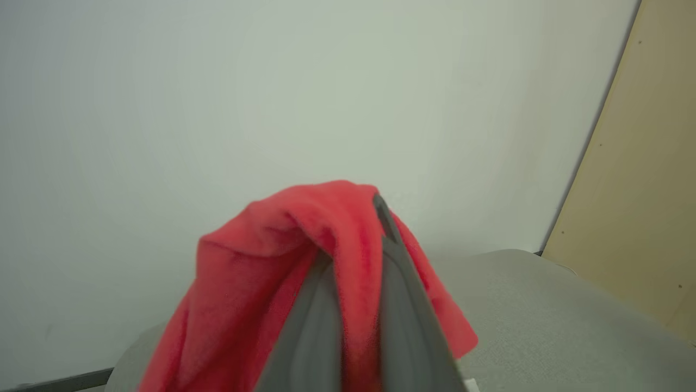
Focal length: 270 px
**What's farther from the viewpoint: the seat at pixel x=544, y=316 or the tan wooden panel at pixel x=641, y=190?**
The tan wooden panel

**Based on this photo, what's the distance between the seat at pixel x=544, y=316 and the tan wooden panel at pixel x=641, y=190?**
Around 46.9 centimetres

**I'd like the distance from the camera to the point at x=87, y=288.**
Around 56.5 centimetres

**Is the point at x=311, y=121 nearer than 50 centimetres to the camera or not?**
No

